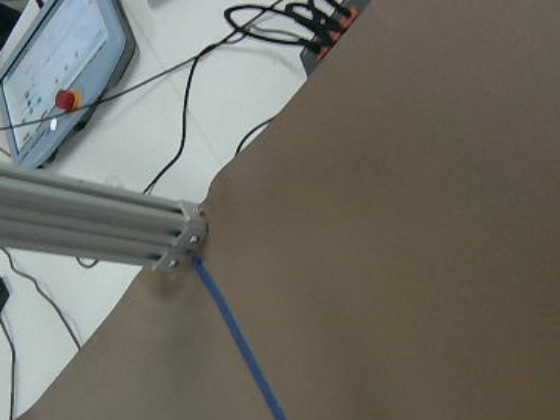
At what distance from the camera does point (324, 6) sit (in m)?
0.719

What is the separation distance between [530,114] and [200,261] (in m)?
0.308

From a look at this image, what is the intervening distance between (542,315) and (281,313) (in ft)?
0.672

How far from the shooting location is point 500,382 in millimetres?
437

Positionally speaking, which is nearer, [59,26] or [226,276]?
[226,276]

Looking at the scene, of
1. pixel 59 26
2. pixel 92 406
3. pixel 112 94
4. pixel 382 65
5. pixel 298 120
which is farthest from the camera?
pixel 59 26

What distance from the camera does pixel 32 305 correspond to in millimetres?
1012

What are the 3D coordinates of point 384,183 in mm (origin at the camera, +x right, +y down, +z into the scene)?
(75, -19, 517)

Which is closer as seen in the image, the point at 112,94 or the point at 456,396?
the point at 456,396

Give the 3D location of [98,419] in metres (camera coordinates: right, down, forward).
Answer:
(-0.180, 0.208, 0.693)

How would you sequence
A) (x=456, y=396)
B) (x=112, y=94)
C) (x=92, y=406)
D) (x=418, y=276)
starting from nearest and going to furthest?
(x=456, y=396) → (x=418, y=276) → (x=92, y=406) → (x=112, y=94)

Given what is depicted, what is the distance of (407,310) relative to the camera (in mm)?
487

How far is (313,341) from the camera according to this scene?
1.755ft

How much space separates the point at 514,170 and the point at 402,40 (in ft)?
0.448

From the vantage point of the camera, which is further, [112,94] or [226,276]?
[112,94]

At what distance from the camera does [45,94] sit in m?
1.031

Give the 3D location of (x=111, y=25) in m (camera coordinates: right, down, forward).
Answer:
(-0.225, -0.247, 0.937)

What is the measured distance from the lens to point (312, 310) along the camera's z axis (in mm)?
541

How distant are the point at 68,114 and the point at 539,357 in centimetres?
74.7

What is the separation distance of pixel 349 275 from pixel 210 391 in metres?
0.170

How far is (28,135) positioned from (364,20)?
0.659 meters

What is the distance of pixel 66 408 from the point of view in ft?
2.406

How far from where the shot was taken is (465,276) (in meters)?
0.464
